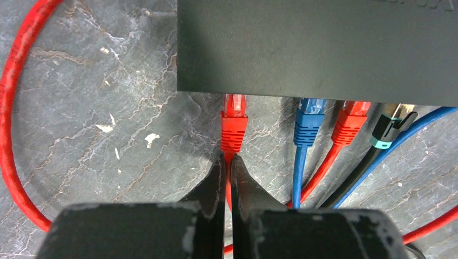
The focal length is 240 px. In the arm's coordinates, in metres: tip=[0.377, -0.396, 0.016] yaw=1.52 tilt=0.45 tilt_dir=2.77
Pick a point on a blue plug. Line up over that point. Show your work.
Blue plug: pixel (308, 121)
Going straight down, the gripper lands at: (229, 156)
Offset right in the picture ≈ 0.044 m
Offset up in the picture ≈ 0.029 m
Picture right, in the arm's axes = (cos(yaw), sin(yaw)) = (cos(1.52), sin(1.52)) = (0.051, 0.999)
Picture up, in the arm's axes = (-sin(yaw), cos(yaw)) = (-0.999, 0.051)
Move = offset right · picture right + offset up · picture up = 0.044 · (0.051, 0.999) + 0.029 · (-0.999, 0.051) = (-0.027, 0.045) m
Goal = tip + move = (0.377, -0.396) + (-0.027, 0.045) = (0.350, -0.351) m
Distance to move = √((-0.027)² + 0.045²) = 0.052 m
Lined up before the move (within 0.02 m)? 0.052 ≥ 0.02, so no
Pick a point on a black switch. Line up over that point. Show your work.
Black switch: pixel (324, 48)
Going straight down, the gripper lands at: (229, 156)
Offset right in the picture ≈ 0.040 m
Offset up in the picture ≈ 0.069 m
Picture right, in the arm's axes = (cos(yaw), sin(yaw)) = (cos(1.52), sin(1.52)) = (0.051, 0.999)
Picture up, in the arm's axes = (-sin(yaw), cos(yaw)) = (-0.999, 0.051)
Move = offset right · picture right + offset up · picture up = 0.040 · (0.051, 0.999) + 0.069 · (-0.999, 0.051) = (-0.067, 0.043) m
Goal = tip + move = (0.377, -0.396) + (-0.067, 0.043) = (0.310, -0.353) m
Distance to move = √((-0.067)² + 0.043²) = 0.080 m
Lined up before the move (within 0.02 m)? 0.080 ≥ 0.02, so no
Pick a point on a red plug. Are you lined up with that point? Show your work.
Red plug: pixel (234, 124)
Going straight down, the gripper lands at: (229, 156)
Offset right in the picture ≈ 0.001 m
Offset up in the picture ≈ 0.030 m
Picture right, in the arm's axes = (cos(yaw), sin(yaw)) = (cos(1.52), sin(1.52)) = (0.051, 0.999)
Picture up, in the arm's axes = (-sin(yaw), cos(yaw)) = (-0.999, 0.051)
Move = offset right · picture right + offset up · picture up = 0.001 · (0.051, 0.999) + 0.030 · (-0.999, 0.051) = (-0.030, 0.003) m
Goal = tip + move = (0.377, -0.396) + (-0.030, 0.003) = (0.347, -0.393) m
Distance to move = √((-0.030)² + 0.003²) = 0.030 m
Lined up (within 0.02 m)? 0.030 ≥ 0.02, so no
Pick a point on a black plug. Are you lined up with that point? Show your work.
Black plug: pixel (389, 127)
Going straight down, the gripper lands at: (229, 156)
Offset right in the picture ≈ 0.097 m
Offset up in the picture ≈ 0.022 m
Picture right, in the arm's axes = (cos(yaw), sin(yaw)) = (cos(1.52), sin(1.52)) = (0.051, 0.999)
Picture up, in the arm's axes = (-sin(yaw), cos(yaw)) = (-0.999, 0.051)
Move = offset right · picture right + offset up · picture up = 0.097 · (0.051, 0.999) + 0.022 · (-0.999, 0.051) = (-0.017, 0.098) m
Goal = tip + move = (0.377, -0.396) + (-0.017, 0.098) = (0.360, -0.298) m
Distance to move = √((-0.017)² + 0.098²) = 0.099 m
Lined up (within 0.02 m)? 0.099 ≥ 0.02, so no
